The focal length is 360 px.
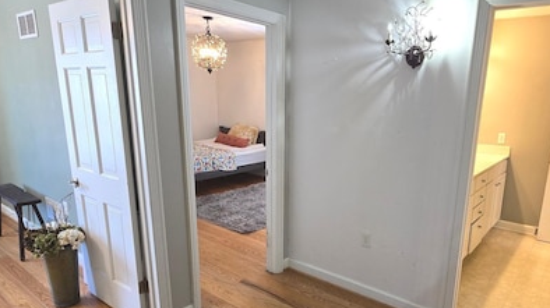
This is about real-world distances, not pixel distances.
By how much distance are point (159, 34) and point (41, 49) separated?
1.69m

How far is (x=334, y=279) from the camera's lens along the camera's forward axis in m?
2.87

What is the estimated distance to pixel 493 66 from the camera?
400 centimetres

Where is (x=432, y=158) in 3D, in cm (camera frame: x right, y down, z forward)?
(101, 3, 221)

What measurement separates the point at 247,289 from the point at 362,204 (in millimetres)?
1136

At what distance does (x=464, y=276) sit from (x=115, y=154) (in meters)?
2.82

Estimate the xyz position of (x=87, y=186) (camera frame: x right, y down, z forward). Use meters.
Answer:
(-1.22, 0.23, 2.65)

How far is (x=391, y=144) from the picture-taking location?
241cm

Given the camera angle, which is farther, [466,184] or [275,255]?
[275,255]

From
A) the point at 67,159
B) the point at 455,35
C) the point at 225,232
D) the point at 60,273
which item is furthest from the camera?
the point at 225,232

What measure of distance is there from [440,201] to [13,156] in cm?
431

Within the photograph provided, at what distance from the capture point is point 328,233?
289 cm

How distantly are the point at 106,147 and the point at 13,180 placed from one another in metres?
2.73

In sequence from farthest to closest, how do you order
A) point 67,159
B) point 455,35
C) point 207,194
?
point 207,194, point 67,159, point 455,35

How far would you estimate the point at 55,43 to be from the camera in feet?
8.80

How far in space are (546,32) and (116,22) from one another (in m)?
4.01

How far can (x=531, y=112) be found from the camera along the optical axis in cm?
373

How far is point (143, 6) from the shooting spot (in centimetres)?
207

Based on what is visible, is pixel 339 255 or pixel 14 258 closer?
pixel 339 255

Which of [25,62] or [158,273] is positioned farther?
[25,62]

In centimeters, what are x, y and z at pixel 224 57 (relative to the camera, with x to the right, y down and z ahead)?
(-66, -133, 547)

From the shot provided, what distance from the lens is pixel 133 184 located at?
2.27 metres

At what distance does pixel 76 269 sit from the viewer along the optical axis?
274 centimetres
